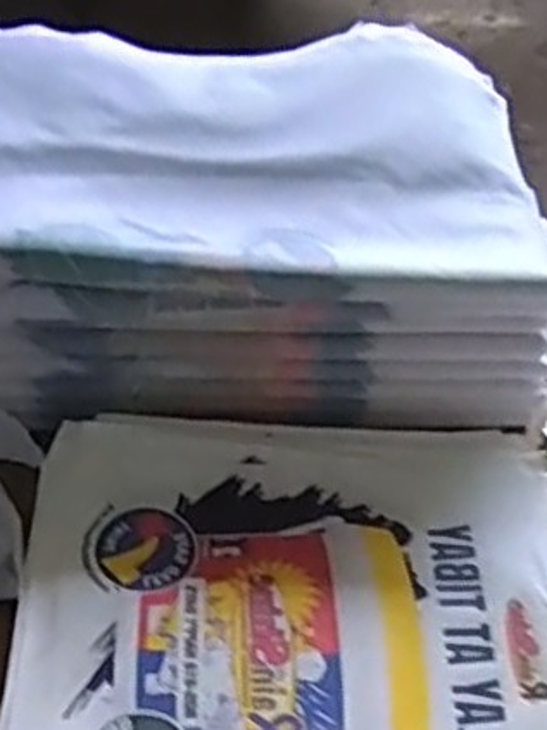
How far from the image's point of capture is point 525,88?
106.84 inches

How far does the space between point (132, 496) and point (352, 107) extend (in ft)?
1.28

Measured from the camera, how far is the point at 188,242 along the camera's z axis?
815 millimetres

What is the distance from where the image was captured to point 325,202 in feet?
2.83

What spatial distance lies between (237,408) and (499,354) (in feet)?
0.72

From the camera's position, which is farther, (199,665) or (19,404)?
(19,404)

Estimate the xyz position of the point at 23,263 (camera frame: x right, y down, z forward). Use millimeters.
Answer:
(-189, -76, 783)

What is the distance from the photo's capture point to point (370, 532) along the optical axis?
2.576ft

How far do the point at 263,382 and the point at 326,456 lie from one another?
0.09 metres

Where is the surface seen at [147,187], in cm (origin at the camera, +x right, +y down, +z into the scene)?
(-10.5, -14.5, 87.4)

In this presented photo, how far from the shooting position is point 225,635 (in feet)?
2.33

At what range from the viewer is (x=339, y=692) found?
2.263 feet

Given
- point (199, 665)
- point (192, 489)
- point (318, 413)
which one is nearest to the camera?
point (199, 665)

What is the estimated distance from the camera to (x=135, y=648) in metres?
0.70

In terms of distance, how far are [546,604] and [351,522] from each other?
0.15 metres

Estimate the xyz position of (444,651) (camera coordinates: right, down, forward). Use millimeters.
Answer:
(121, 202, 718)

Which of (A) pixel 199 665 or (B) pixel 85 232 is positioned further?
(B) pixel 85 232

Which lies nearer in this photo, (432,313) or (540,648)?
(540,648)

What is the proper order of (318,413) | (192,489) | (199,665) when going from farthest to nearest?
(318,413)
(192,489)
(199,665)

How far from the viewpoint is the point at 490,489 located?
82.1 centimetres

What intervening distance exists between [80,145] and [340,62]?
0.821 feet

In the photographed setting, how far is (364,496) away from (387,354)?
0.12 m

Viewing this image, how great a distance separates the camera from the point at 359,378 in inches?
34.09
